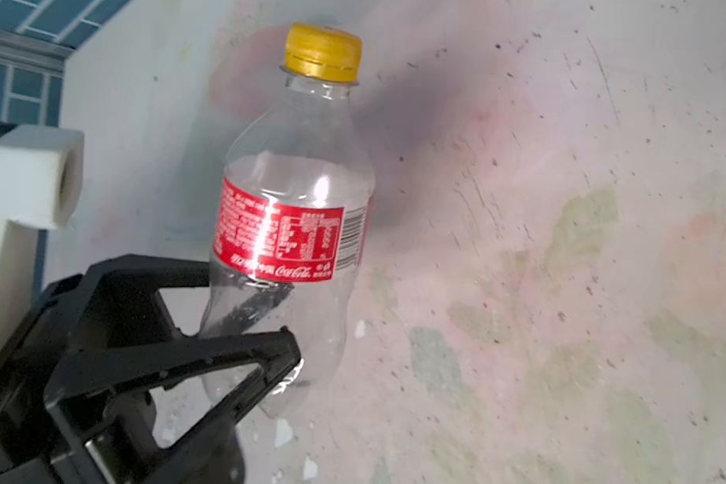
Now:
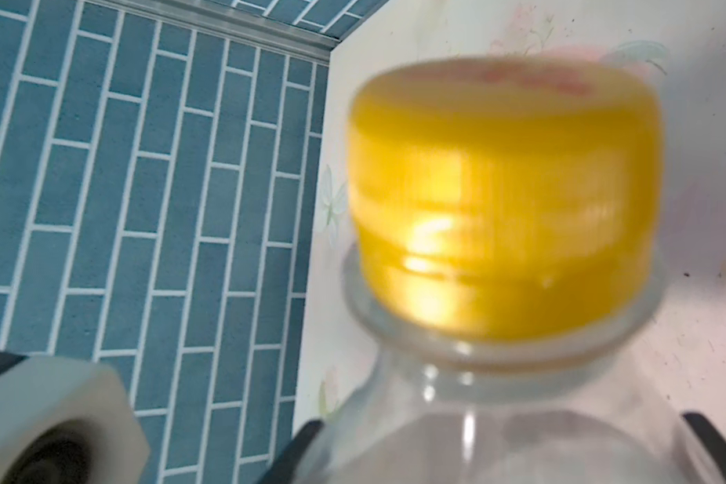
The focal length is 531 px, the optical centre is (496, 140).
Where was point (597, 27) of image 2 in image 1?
[294, 8]
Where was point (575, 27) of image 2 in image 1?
[280, 10]
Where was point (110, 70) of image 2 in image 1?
out of view
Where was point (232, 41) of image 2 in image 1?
out of view
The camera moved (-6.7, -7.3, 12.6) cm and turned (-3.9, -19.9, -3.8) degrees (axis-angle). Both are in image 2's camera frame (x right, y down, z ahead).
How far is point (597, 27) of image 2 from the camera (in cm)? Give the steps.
Same point in image 1: (294, 8)
Lens distortion: small, but non-square pixels can throw off triangulation
Depth ≈ 34.4 cm
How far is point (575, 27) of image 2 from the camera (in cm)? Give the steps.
Same point in image 1: (280, 10)
Lens distortion: small, but non-square pixels can throw off triangulation
Depth ≈ 36.1 cm
